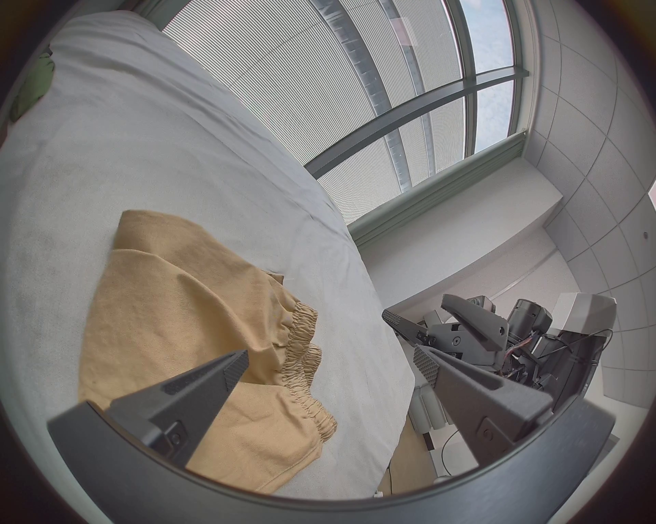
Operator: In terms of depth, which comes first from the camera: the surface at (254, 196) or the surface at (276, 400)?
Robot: the surface at (276, 400)
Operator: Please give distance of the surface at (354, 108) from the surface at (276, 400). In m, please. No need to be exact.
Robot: 1.49 m
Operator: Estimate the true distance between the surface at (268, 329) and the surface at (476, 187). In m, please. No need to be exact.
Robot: 2.52 m
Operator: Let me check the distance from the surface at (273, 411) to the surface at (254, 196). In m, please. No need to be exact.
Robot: 0.38 m
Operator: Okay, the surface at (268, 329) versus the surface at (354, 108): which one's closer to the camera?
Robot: the surface at (268, 329)
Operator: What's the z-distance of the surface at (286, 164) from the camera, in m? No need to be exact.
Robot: 0.72 m
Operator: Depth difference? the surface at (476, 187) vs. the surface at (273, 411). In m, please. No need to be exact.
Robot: 1.50 m
